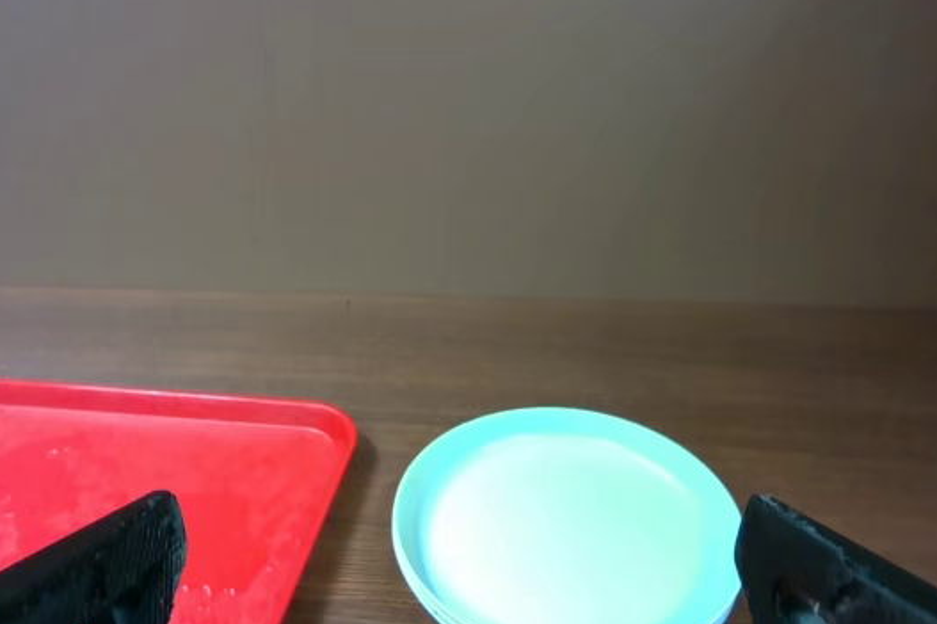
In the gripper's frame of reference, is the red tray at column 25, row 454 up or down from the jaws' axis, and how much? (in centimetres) Go 17.9 cm down.
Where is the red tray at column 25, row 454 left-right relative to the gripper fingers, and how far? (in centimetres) Maybe 29.6 cm to the left.
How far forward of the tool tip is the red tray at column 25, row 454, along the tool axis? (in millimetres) Approximately 237 mm.
